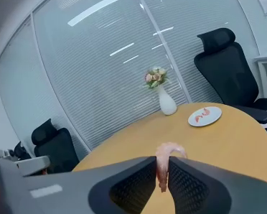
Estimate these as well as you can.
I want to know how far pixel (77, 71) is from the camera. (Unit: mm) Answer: Approx. 970 mm
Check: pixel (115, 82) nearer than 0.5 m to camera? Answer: Nope
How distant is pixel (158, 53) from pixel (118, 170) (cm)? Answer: Approx. 93.2 cm
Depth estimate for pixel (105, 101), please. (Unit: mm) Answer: Approx. 995 mm
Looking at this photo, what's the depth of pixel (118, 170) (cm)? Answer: Approx. 7.1 cm
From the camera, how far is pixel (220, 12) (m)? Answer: Approx. 0.627 m
